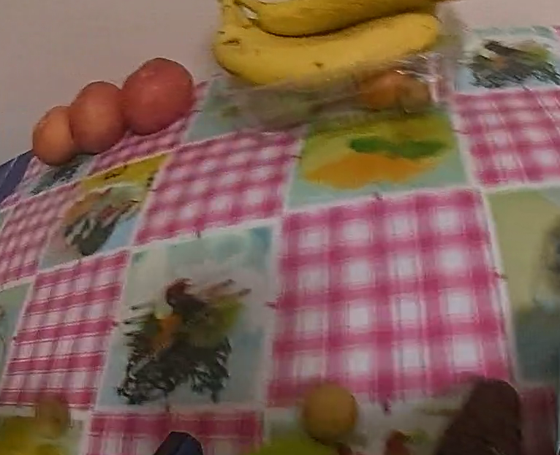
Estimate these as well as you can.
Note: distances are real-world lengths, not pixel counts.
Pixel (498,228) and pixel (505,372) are 8 cm apart.
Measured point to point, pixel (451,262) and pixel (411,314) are 4 cm apart.
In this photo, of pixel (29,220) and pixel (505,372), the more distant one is pixel (29,220).
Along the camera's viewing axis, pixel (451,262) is 22 cm out.
